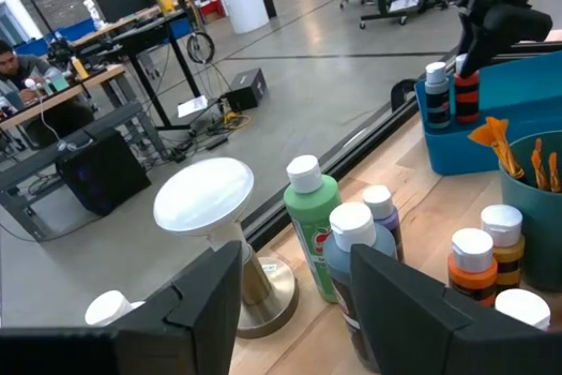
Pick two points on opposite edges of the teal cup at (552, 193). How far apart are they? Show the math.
Physical span ≈ 13.4 cm
Edge pixels: (552, 132), (552, 290)
Span in the image = 290 - 132 = 158 px
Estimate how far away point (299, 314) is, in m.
0.369
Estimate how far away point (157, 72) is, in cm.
432.1
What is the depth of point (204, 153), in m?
2.826
